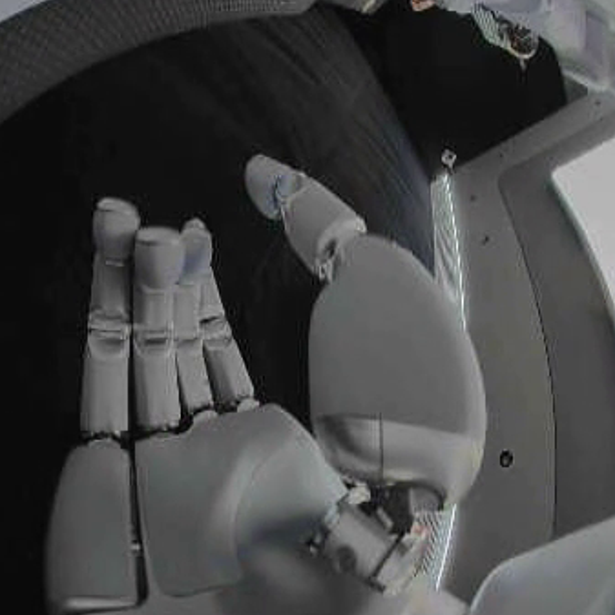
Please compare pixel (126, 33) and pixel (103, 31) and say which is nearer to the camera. pixel (103, 31)
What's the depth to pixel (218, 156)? 27.1 cm
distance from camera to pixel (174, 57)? 20.7 cm
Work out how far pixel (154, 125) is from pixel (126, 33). 9.0 cm
